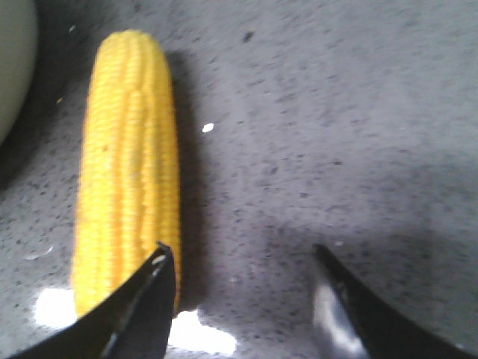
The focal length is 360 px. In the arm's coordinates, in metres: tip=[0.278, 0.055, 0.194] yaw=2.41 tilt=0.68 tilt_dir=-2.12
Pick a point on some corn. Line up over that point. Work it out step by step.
Corn: pixel (128, 192)
Going straight down, the gripper lands at: (264, 276)
Error right in the image ≈ -0.054 m
Error up in the image ≈ 0.036 m
Image right, in the arm's axes = (cos(yaw), sin(yaw)) = (cos(2.41), sin(2.41)) = (-0.744, 0.668)
Image up, in the arm's axes = (-sin(yaw), cos(yaw)) = (-0.668, -0.744)
Move = error right × image right + error up × image up = -0.054 × (-0.744, 0.668) + 0.036 × (-0.668, -0.744) = (0.016, -0.063) m
Goal = tip + move = (0.278, 0.055) + (0.016, -0.063) = (0.294, -0.008) m
Length of the move = √(0.016² + (-0.063)²) = 0.065 m
Already lined up (within 0.02 m)? 0.065 ≥ 0.02, so no
